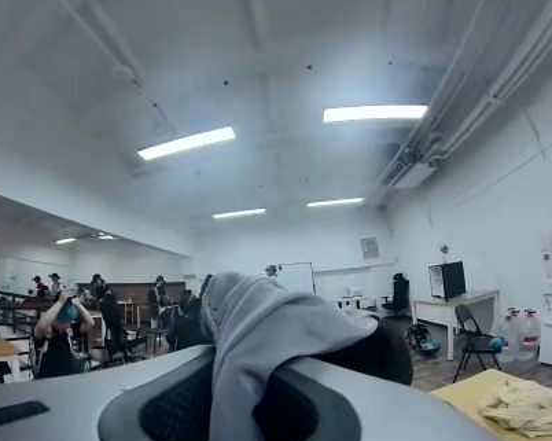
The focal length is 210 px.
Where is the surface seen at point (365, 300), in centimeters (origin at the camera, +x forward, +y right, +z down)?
(476.0, 225.1, 187.8)

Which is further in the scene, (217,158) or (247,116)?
(217,158)

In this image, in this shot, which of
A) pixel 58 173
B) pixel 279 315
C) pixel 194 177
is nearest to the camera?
pixel 279 315

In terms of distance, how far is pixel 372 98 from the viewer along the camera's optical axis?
293.9cm

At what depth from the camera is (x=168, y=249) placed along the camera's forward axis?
4763 mm

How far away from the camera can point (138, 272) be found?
14.215ft

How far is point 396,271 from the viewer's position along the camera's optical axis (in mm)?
5032

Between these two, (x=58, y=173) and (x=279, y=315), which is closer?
(x=279, y=315)

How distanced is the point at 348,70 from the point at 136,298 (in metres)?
5.875

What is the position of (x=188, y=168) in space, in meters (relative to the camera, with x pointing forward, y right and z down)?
(4.044, -1.782, -1.131)

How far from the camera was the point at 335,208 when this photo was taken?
18.333ft

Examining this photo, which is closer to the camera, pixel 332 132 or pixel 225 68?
pixel 225 68

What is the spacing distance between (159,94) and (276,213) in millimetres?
3971

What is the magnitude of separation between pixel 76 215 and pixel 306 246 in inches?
202.53

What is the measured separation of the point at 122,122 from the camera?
262.8 cm

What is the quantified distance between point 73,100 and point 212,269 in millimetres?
4789

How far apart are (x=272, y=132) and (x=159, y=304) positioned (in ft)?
12.850

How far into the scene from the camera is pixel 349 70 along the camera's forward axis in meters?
2.520

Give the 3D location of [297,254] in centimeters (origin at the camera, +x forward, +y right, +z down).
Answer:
(538.1, 56.6, 88.5)

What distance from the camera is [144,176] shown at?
3982 millimetres

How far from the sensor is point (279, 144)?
375.0 centimetres

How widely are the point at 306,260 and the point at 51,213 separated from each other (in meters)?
5.480

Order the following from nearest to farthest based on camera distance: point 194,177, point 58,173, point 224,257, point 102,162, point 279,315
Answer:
point 279,315 < point 58,173 < point 102,162 < point 194,177 < point 224,257
